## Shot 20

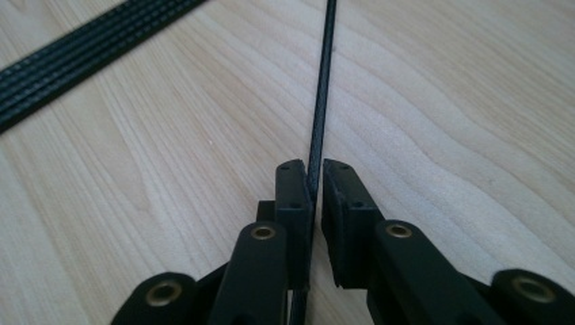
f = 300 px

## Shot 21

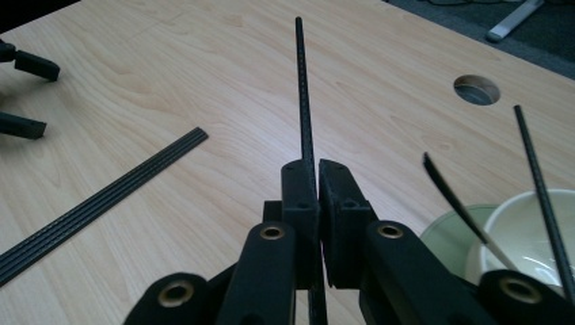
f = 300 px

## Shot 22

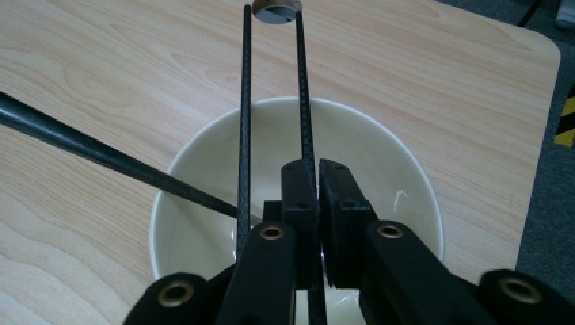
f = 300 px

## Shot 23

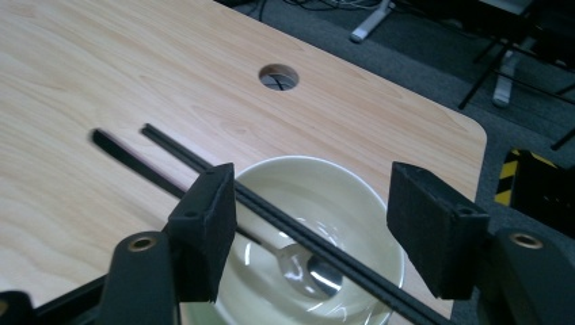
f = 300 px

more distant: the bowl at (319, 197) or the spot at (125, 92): The spot at (125, 92)
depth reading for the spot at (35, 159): 257 millimetres
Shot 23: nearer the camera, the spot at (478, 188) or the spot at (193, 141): The spot at (193, 141)
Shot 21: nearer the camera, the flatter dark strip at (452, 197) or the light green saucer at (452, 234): The flatter dark strip
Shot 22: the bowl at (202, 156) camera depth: 145 millimetres
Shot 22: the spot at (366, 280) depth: 72 millimetres
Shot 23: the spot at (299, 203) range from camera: 232 millimetres
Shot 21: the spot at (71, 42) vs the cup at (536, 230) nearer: The cup at (536, 230)
